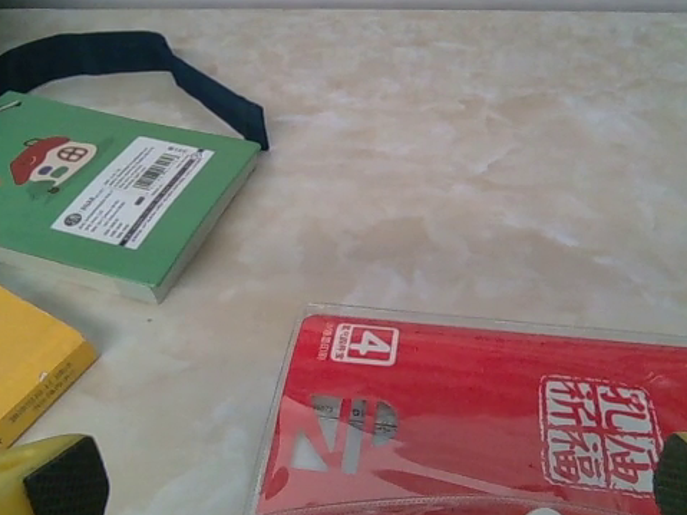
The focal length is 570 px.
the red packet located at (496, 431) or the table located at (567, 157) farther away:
table
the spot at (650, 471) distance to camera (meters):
0.16
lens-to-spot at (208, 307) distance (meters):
0.22
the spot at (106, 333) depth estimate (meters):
0.22
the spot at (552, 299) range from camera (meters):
0.21
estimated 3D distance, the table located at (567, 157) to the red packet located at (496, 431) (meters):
0.16
